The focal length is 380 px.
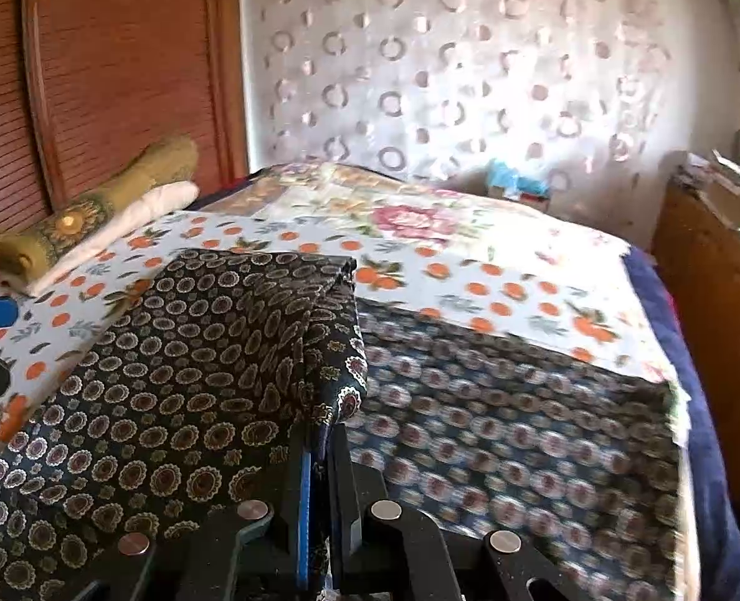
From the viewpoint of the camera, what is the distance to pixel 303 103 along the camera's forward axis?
2.053 m

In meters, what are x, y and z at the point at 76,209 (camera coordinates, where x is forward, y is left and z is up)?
(0.343, 0.328, 0.116)

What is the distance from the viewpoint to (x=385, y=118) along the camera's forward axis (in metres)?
1.982

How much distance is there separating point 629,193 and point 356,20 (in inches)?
66.97

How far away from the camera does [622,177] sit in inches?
66.66

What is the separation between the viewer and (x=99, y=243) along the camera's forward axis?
0.369 metres

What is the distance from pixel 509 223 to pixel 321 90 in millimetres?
1362

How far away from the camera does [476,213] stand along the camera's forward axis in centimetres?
137.2

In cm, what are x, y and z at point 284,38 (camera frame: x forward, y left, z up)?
(183.6, 42.4, 153.3)

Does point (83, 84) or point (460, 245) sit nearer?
point (83, 84)

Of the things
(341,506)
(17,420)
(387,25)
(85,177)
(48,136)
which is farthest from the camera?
(387,25)

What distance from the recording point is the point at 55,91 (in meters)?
0.600

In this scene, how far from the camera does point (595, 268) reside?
3.646 ft

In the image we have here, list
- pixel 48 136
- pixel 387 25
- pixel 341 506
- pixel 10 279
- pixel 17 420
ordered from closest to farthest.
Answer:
pixel 341 506 → pixel 17 420 → pixel 10 279 → pixel 48 136 → pixel 387 25

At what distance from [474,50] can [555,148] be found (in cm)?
64.3

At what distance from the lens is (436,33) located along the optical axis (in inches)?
64.35

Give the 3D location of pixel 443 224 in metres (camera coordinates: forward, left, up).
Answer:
(1.270, -0.250, 0.255)

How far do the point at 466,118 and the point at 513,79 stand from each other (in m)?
0.349

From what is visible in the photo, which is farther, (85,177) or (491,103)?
(491,103)

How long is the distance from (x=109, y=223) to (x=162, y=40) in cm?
91.8

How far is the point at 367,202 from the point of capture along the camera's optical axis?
1.371 meters

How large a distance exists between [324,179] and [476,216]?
23.26 inches

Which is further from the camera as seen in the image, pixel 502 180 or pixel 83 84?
pixel 502 180
